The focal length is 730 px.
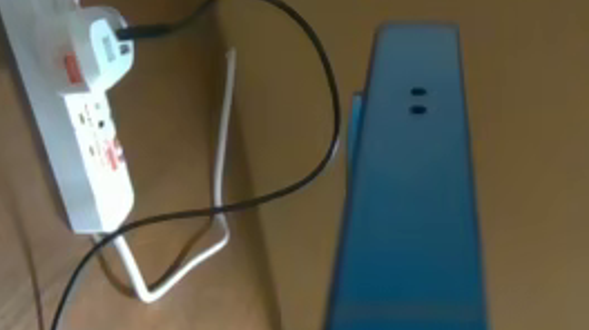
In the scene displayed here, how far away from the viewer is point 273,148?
36.79 inches

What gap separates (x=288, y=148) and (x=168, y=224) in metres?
0.27

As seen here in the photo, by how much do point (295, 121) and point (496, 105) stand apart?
244mm

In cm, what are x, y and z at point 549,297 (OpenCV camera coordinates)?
(33.7, 17.4, 90.9)

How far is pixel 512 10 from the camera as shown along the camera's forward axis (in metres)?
0.80

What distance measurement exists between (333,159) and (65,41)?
1.548 feet

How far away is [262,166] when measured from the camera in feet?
3.11

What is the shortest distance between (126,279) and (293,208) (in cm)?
37.5

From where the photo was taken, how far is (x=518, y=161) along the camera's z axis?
0.85 metres

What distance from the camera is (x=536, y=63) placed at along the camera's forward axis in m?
0.81

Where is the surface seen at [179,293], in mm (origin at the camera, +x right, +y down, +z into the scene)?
(-106, 122, 704)

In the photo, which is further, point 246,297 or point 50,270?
point 246,297

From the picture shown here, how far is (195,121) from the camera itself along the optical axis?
78.7 cm

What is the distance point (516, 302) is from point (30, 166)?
2.119 ft

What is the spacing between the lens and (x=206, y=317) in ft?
2.51

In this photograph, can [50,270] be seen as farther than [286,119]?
No

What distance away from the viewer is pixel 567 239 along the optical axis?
2.865 ft

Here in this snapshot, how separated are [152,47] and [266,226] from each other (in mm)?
335

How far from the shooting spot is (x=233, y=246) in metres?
0.86

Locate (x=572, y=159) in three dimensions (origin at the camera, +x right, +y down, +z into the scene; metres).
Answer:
(0.332, -0.009, 0.836)
